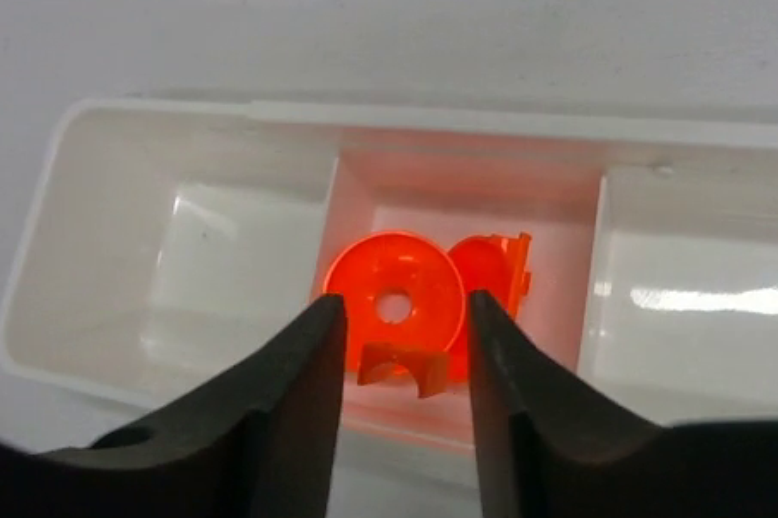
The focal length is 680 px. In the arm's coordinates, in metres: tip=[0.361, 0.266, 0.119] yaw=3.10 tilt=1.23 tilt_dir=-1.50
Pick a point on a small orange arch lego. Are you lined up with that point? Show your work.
Small orange arch lego: at (401, 364)
Going straight down, the gripper lands at: (499, 359)
Gap right in the image ≈ -0.027 m
Gap up in the image ≈ -0.003 m
Image right, in the arm's axes = (cos(yaw), sin(yaw)) = (cos(3.10), sin(3.10)) = (-0.999, 0.042)
Image up, in the arm's axes = (-sin(yaw), cos(yaw)) = (-0.042, -0.999)
Move = gap right × image right + gap up × image up = -0.027 × (-0.999, 0.042) + (-0.003) × (-0.042, -0.999) = (0.027, 0.002) m
Goal = tip + move = (0.361, 0.266) + (0.027, 0.002) = (0.388, 0.268) m
Distance to move = √(0.027² + 0.002²) = 0.027 m
Lined up (within 0.02 m)? 0.027 ≥ 0.02, so no
